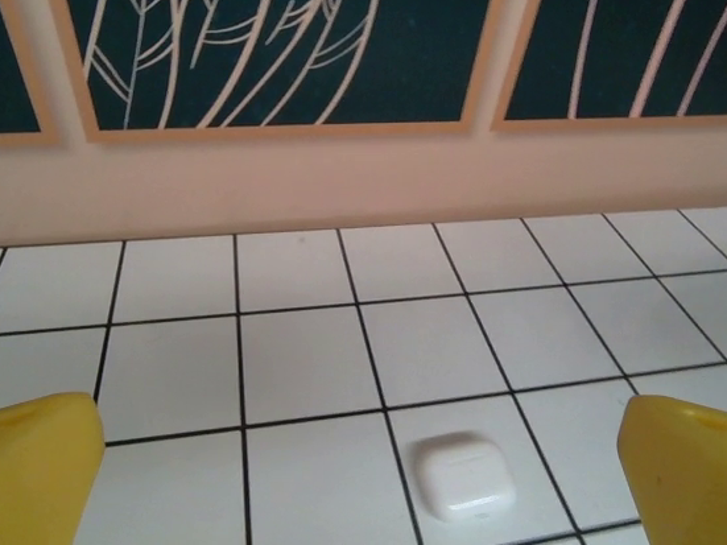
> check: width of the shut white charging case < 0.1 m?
yes
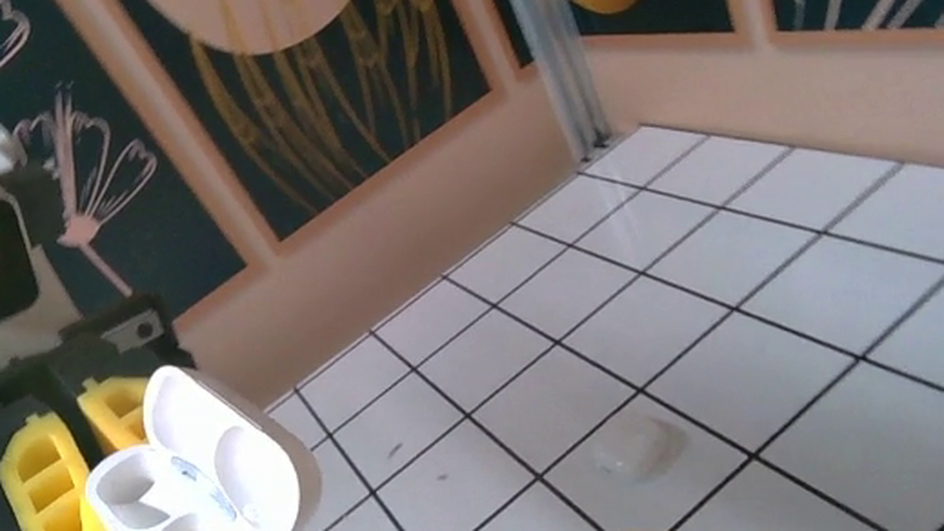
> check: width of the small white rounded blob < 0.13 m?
yes
